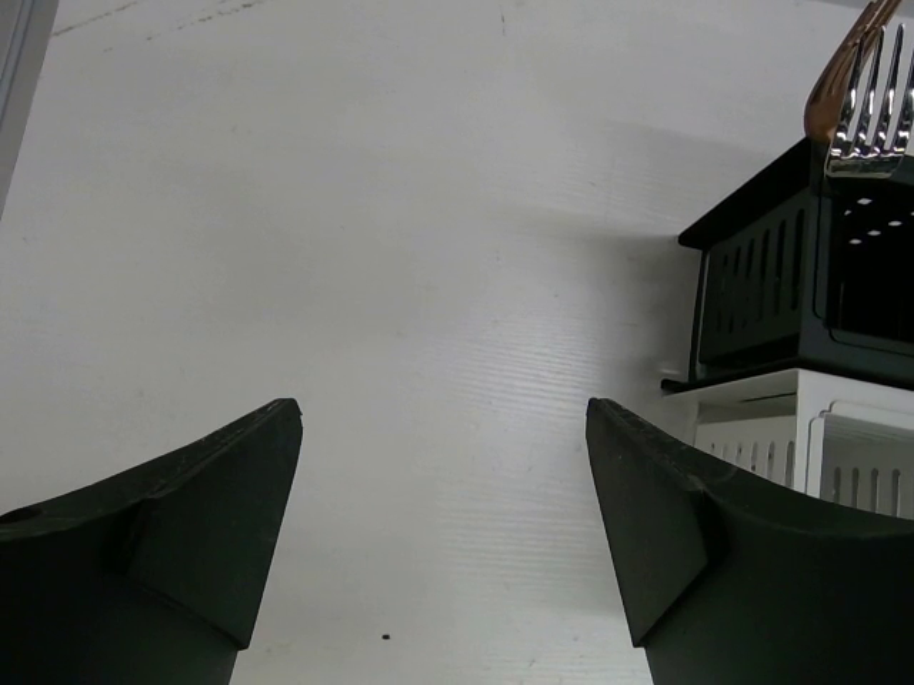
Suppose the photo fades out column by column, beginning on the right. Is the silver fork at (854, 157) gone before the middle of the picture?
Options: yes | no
yes
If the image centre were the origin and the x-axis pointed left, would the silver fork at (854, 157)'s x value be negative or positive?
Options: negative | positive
negative
